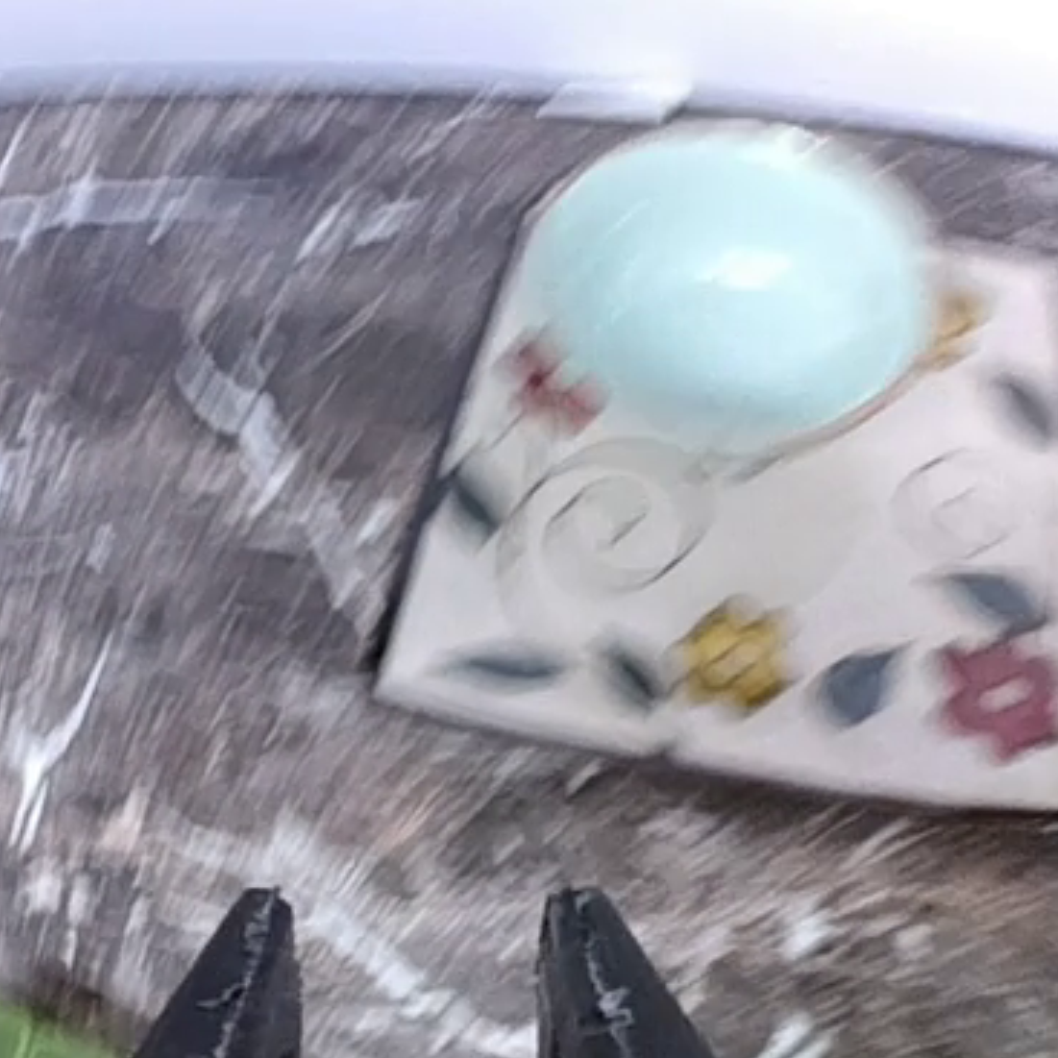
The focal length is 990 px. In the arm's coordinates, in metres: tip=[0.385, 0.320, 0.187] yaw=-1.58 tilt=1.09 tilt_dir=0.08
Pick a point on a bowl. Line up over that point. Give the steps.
Bowl: at (730, 278)
Where the gripper would land: (536, 1009)
Error right in the image ≈ 0.078 m
Error up in the image ≈ 0.203 m
Image right, in the arm's axes = (cos(yaw), sin(yaw)) = (cos(-1.58), sin(-1.58)) = (-0.009, -1.000)
Image up, in the arm's axes = (-sin(yaw), cos(yaw)) = (1.000, -0.009)
Move = error right * image right + error up * image up = 0.078 * (-0.009, -1.000) + 0.203 * (1.000, -0.009) = (0.202, -0.080) m
Target = tip + move = (0.385, 0.320) + (0.202, -0.080) = (0.587, 0.240) m
Distance to move = sqrt(0.202^2 + (-0.080)^2) = 0.217 m
Lined up to begin with (within 0.02 m)? 0.217 >= 0.02, so no
